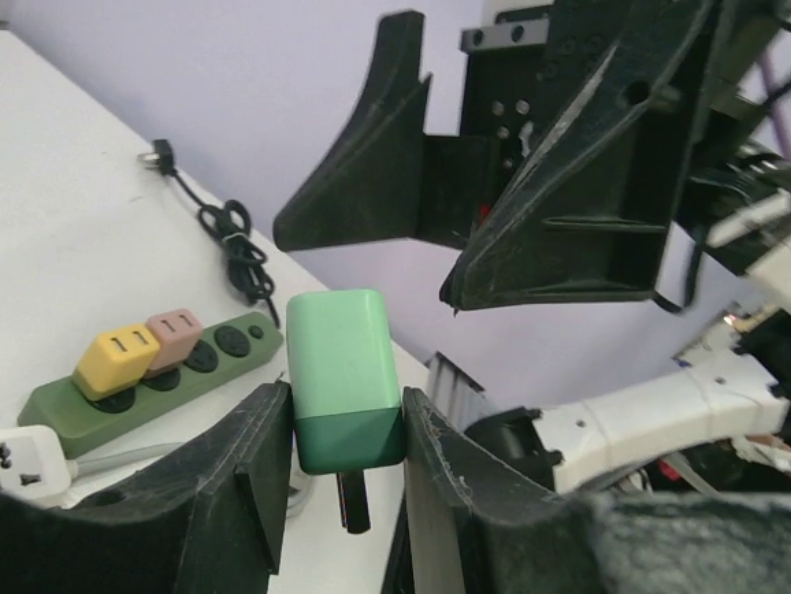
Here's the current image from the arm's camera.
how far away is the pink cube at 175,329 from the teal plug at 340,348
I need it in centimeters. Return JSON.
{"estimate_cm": 28.6}

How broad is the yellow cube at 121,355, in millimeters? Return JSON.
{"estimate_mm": 59}

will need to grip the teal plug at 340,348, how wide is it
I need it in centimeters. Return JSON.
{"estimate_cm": 2.5}

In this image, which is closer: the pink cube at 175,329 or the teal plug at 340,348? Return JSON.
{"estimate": "teal plug"}

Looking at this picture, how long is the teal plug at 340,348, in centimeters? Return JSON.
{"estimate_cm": 4.4}

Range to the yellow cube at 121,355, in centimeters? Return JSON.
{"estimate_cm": 33.8}

